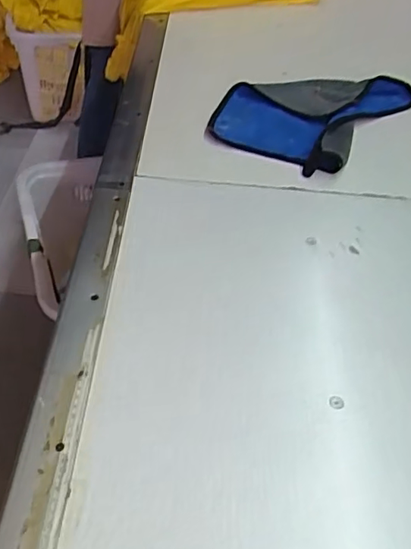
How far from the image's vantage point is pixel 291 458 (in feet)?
1.762

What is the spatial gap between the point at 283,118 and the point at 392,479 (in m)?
0.683

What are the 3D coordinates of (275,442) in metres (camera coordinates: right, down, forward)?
(0.067, 0.160, 0.550)

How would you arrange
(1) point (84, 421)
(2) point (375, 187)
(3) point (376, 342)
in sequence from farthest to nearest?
(2) point (375, 187), (3) point (376, 342), (1) point (84, 421)

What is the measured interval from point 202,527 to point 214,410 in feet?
0.398

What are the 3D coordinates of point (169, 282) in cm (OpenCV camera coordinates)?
(-4.4, 0.9, 70.3)

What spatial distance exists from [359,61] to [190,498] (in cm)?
155.2

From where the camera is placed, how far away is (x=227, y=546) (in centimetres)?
47.2

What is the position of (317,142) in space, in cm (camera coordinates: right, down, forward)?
(18.0, -21.3, 93.9)

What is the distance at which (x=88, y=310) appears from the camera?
643mm

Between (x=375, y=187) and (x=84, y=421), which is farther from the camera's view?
(x=375, y=187)

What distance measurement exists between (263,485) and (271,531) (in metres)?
0.043

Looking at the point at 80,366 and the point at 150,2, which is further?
the point at 150,2

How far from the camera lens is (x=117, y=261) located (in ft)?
2.307

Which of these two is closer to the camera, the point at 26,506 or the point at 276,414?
the point at 26,506

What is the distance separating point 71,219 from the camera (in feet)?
6.600

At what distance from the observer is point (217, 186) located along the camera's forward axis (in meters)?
0.852

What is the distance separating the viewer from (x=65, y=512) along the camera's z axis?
0.468 meters

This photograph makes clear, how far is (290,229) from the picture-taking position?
2.546ft

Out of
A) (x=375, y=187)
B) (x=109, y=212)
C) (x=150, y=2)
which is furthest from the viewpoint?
(x=150, y=2)

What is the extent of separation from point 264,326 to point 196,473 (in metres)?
0.194

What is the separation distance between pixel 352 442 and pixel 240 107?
68.2cm

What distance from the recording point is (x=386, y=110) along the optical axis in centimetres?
109.0
